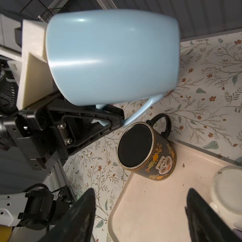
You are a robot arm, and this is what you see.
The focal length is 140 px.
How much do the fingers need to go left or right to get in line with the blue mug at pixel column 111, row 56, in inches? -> 0.8 inches left, approximately.
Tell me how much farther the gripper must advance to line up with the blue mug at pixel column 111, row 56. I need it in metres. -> Approx. 0.046 metres.
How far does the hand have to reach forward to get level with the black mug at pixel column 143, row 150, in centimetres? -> Roughly 15.5 centimetres.
